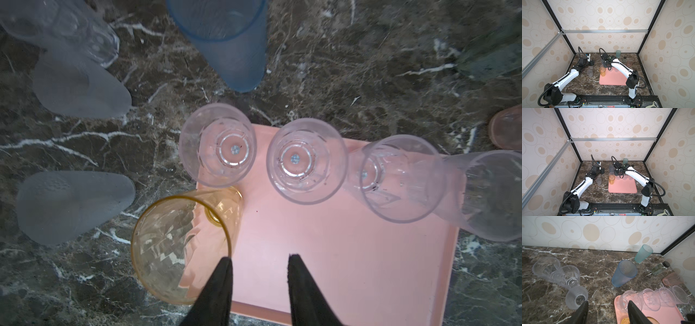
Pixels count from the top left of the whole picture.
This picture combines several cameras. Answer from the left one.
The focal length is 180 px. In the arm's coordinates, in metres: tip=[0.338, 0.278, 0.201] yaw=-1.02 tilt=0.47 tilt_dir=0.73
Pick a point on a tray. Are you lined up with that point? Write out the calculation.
Tray: at (339, 268)
Going straight down, the gripper lands at: (270, 195)
Gap right in the image ≈ 0.104 m
Gap up in the image ≈ -0.102 m
Image right, in the arm's axes = (cos(yaw), sin(yaw)) = (cos(-1.02), sin(-1.02)) = (0.523, -0.852)
Image up, in the arm's axes = (-sin(yaw), cos(yaw)) = (0.852, 0.523)
Move = gap right * image right + gap up * image up = 0.104 * (0.523, -0.852) + (-0.102) * (0.852, 0.523) = (-0.033, -0.142) m
New position = tip + move = (0.338, 0.278) + (-0.033, -0.142) = (0.305, 0.136) m
Distance to move = sqrt((-0.033)^2 + (-0.142)^2) = 0.146 m
Lined up (within 0.02 m)? 0.146 >= 0.02, so no
